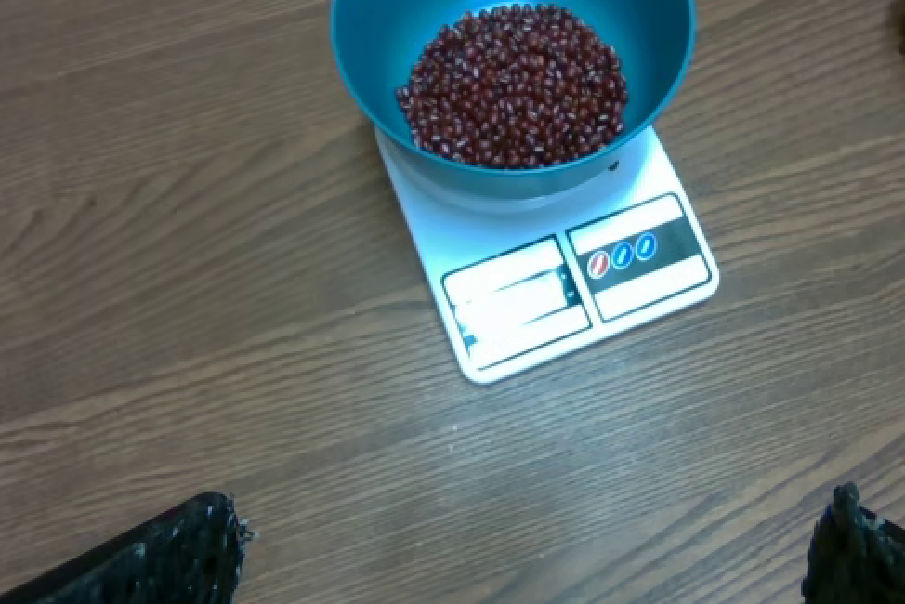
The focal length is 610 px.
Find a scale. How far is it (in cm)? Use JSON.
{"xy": [560, 268], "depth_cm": 33.0}
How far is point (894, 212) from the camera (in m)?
0.365
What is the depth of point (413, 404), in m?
0.328
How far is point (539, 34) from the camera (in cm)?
33.7
